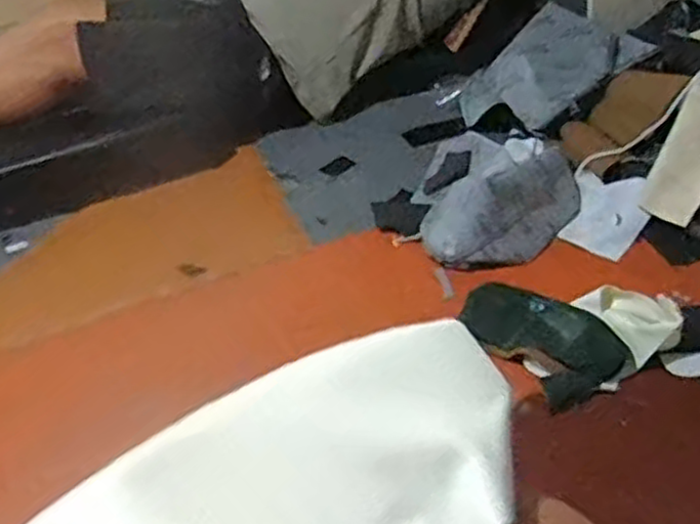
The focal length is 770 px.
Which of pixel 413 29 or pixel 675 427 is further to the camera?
pixel 413 29

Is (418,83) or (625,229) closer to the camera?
(625,229)

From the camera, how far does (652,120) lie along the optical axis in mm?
1410

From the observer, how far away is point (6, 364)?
4.213ft

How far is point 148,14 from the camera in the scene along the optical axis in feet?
5.243

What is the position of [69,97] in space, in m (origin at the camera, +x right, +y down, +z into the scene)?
(-0.552, -0.329, 1.590)

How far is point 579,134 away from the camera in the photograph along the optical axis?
1501 mm

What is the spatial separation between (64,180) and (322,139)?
0.530m

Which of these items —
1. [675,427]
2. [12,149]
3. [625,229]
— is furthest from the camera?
[12,149]

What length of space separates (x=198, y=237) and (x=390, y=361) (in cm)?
95.8

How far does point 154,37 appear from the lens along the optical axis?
1.586m

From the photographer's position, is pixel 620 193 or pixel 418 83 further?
pixel 418 83

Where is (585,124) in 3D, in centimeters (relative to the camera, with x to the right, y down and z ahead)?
(47.6, -27.8, 149.4)

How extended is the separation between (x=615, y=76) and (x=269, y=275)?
0.790m

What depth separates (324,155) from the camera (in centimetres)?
163.4

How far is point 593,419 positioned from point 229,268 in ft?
2.296

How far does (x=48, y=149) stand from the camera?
160.6 centimetres

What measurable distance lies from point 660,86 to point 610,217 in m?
0.292

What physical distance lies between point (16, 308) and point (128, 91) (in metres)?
0.519

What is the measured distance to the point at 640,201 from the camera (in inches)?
52.59

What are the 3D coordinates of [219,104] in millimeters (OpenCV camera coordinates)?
(-267, -331, 1639)

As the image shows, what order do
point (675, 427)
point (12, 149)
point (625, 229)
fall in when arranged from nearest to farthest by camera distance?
point (675, 427)
point (625, 229)
point (12, 149)

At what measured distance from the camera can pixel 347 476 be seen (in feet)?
1.575
